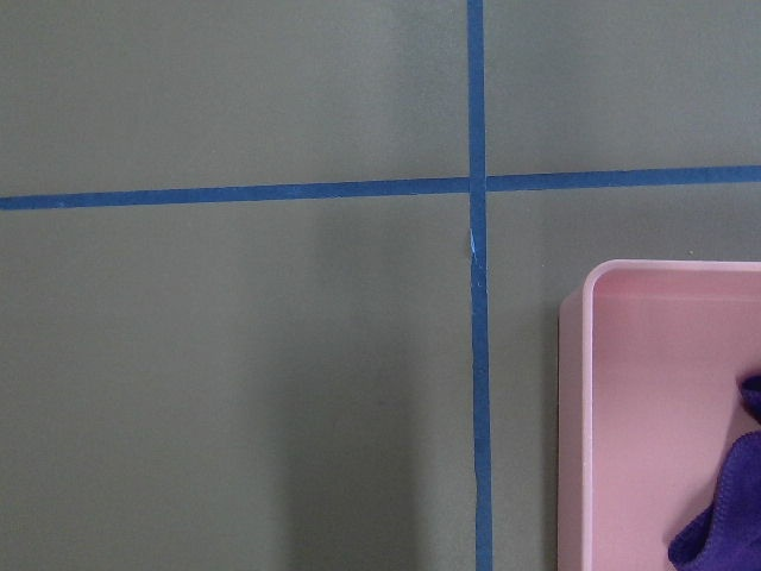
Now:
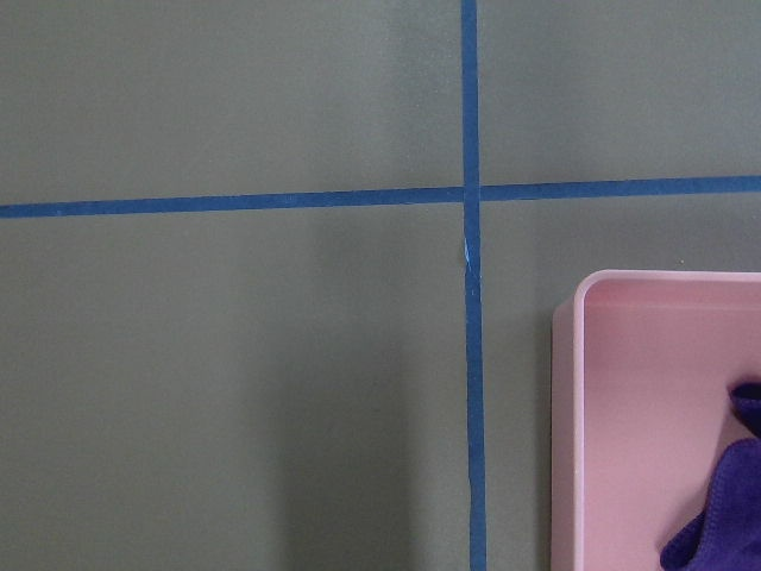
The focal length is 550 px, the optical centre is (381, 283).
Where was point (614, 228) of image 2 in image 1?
[622, 219]
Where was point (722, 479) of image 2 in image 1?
[731, 473]
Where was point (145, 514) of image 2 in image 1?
[150, 507]
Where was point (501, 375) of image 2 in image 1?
[507, 367]
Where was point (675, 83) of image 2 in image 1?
[685, 71]
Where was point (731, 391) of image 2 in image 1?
[741, 384]
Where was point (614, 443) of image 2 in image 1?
[621, 435]
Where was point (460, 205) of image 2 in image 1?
[466, 195]
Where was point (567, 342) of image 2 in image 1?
[575, 333]
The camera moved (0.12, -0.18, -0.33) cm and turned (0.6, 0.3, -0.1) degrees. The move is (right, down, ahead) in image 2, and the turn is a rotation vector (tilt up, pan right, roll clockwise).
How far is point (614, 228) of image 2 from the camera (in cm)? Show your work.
Same point in image 1: (622, 219)
Lens distortion: small
Without the rotation = (622, 219) rotated by (-0.6, -0.3, 0.1) degrees = (618, 225)
Shift in x = 618 − 614 = 4 px, too small to triangulate
Depth ≈ 34.7 cm
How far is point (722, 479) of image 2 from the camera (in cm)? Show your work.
Same point in image 1: (731, 473)
Lens distortion: small
Without the rotation = (731, 473) rotated by (-0.6, -0.3, 0.1) degrees = (728, 479)
Shift in x = 728 − 722 = 6 px, too small to triangulate
Depth ≈ 31.7 cm
